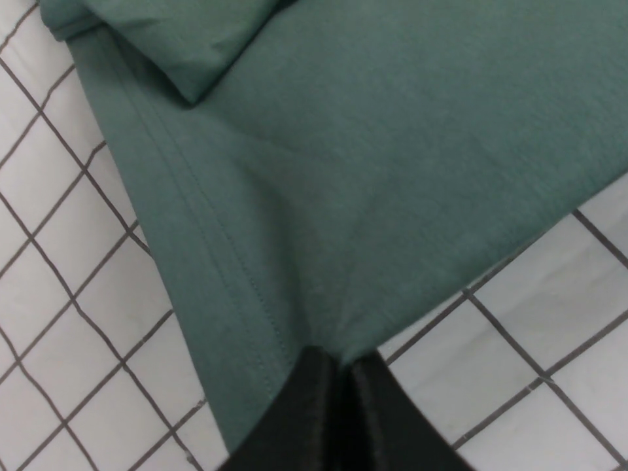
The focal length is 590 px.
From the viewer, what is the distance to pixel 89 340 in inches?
11.26

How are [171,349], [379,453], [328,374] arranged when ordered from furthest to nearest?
[171,349], [328,374], [379,453]

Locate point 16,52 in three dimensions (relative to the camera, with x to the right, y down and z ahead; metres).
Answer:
(-0.148, -0.091, 0.300)

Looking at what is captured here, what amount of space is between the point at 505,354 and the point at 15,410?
0.243 metres

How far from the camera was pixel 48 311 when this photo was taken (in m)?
0.295

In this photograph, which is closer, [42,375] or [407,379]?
[407,379]

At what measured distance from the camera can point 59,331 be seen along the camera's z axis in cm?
29.2

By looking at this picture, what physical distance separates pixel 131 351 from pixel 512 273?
0.572 ft

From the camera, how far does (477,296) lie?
0.218 metres

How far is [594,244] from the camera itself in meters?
0.204

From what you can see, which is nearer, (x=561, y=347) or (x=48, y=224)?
(x=561, y=347)

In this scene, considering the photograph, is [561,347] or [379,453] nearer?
[379,453]

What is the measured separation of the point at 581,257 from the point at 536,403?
5.6cm

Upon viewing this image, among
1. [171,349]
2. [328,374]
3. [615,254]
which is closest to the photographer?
[328,374]

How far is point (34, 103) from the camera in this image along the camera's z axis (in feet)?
0.970

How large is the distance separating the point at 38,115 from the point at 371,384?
10.18 inches

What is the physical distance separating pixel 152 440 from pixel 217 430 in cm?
3.5

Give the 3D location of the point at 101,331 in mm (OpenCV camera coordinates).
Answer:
(-101, 46, 283)

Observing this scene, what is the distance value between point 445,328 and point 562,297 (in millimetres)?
43

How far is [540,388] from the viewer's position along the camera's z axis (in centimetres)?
21.2

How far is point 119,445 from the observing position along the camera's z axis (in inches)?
11.05

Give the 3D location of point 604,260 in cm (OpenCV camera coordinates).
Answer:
(10.1, 0.9, 20.3)

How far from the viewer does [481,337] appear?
218 millimetres
